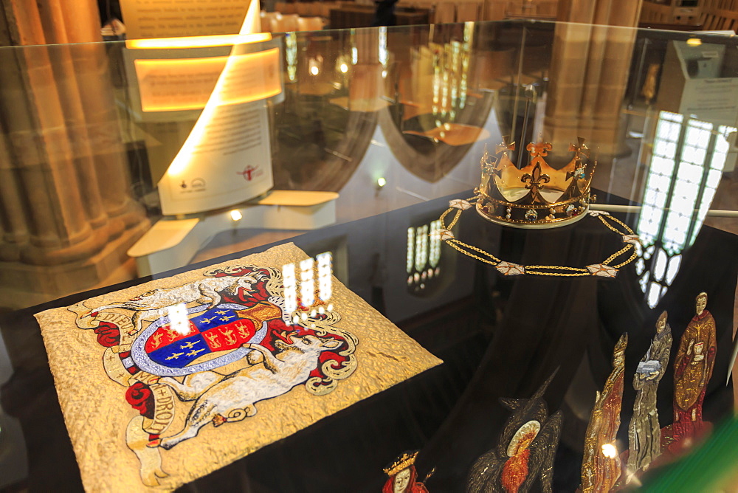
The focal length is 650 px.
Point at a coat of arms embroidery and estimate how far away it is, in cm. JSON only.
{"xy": [212, 353], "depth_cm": 86.1}
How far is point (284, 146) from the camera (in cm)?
117.1
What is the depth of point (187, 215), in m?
1.100
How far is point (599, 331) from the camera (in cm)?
94.2
